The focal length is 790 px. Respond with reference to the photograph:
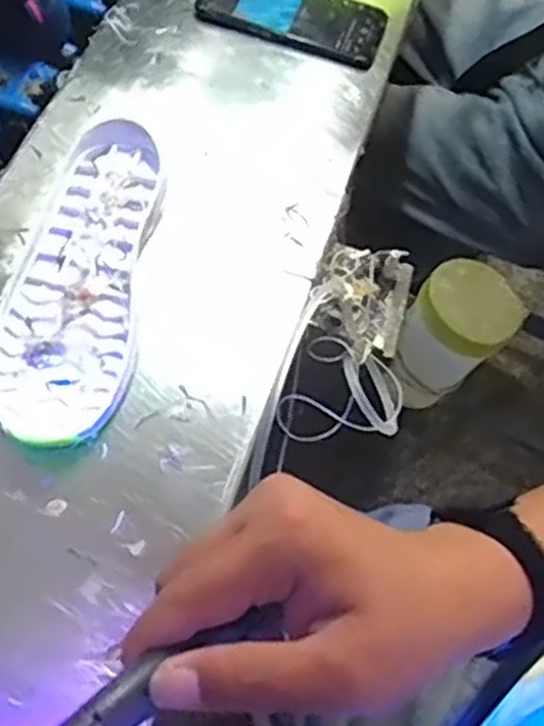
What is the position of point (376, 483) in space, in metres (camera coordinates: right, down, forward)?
(0.163, 0.185, 1.245)

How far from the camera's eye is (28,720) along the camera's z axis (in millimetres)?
407

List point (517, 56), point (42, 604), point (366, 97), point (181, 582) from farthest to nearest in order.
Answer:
1. point (517, 56)
2. point (366, 97)
3. point (42, 604)
4. point (181, 582)

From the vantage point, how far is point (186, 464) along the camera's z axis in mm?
479

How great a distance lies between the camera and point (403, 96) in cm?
84.1

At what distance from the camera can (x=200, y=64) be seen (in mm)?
638

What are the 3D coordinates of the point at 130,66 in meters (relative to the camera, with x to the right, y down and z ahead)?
(-0.117, -0.244, 0.634)

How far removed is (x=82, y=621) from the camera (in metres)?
0.434

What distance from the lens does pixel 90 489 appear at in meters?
0.468

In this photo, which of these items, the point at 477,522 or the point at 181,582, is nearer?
the point at 181,582

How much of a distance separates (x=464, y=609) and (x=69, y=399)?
0.906ft

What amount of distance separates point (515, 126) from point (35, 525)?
60.6 cm

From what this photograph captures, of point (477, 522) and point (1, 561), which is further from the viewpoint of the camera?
point (1, 561)

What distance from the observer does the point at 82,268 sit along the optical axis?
52.3 centimetres

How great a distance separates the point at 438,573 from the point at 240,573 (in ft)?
0.257

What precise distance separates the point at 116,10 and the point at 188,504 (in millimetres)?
435

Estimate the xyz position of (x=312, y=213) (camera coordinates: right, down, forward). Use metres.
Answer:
(0.029, -0.111, 0.574)

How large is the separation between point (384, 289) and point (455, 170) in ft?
0.855

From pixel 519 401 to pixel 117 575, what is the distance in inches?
39.35

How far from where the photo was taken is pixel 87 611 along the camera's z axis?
437 mm

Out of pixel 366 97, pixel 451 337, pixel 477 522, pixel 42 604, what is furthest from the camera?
pixel 366 97

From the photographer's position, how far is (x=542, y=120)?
774 millimetres

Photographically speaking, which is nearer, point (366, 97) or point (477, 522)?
point (477, 522)
